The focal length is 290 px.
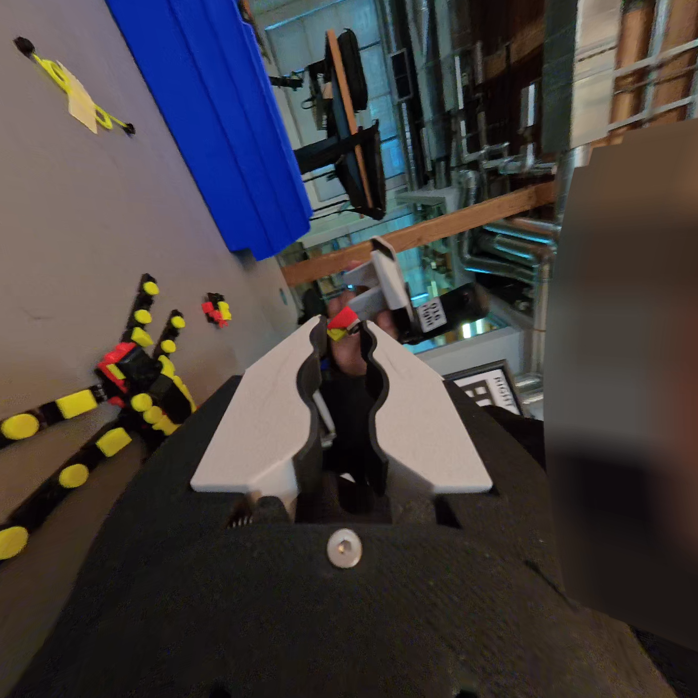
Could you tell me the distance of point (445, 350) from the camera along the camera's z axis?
3.286 m

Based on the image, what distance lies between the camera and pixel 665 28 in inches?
78.11

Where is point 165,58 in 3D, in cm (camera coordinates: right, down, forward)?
(-16.4, -25.9, 26.2)

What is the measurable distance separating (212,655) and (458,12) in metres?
5.297

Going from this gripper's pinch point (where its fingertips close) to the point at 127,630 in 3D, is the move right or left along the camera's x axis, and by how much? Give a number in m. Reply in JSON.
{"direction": "left", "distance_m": 0.031}

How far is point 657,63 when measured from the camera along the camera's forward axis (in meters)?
2.065

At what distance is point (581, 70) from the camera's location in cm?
187.0

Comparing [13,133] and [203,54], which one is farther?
[203,54]

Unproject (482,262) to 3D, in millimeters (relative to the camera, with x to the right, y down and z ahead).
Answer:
(1659, -1077, 3637)

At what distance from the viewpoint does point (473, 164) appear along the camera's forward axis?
3.979 meters

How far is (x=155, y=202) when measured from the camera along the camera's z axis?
22.6 cm

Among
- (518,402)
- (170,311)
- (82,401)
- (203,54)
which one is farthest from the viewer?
(518,402)

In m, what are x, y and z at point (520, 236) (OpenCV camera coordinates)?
(1.597, -1.052, 2.728)

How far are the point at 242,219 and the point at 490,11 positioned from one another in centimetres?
489.8

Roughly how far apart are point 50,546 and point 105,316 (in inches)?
3.94

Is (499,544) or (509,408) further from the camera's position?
(509,408)

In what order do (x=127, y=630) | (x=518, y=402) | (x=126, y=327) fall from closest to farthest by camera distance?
(x=127, y=630), (x=126, y=327), (x=518, y=402)

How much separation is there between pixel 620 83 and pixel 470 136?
1.801 metres

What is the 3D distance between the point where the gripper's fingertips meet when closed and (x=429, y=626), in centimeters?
12.4

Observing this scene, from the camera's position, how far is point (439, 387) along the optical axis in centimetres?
9.1

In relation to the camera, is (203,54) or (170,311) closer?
(170,311)

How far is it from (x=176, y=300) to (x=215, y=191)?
0.556 ft

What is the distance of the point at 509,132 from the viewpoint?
3.385m

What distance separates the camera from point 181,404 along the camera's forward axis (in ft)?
0.495

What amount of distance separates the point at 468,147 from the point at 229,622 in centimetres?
506.6

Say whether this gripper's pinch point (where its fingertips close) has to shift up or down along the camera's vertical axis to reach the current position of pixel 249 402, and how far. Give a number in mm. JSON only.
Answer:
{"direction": "down", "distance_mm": 30}

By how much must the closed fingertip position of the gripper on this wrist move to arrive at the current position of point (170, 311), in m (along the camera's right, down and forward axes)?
(-0.123, -0.012, 0.050)
